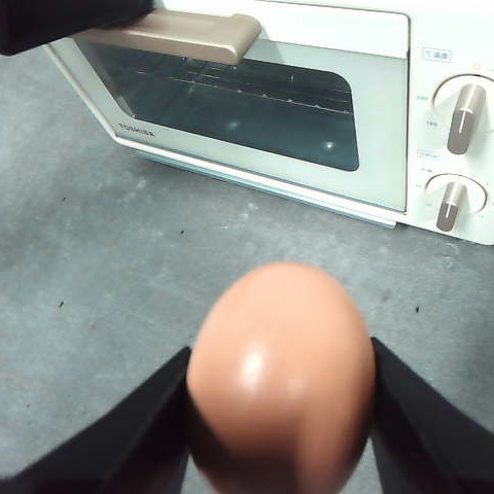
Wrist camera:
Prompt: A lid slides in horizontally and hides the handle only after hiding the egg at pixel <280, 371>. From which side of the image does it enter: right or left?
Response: right

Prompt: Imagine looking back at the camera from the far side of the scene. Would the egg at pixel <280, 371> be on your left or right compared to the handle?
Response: left

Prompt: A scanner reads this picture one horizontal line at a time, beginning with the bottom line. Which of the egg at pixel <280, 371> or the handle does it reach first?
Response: the egg

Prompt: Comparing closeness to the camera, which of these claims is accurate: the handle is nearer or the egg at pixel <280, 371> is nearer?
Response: the egg is nearer

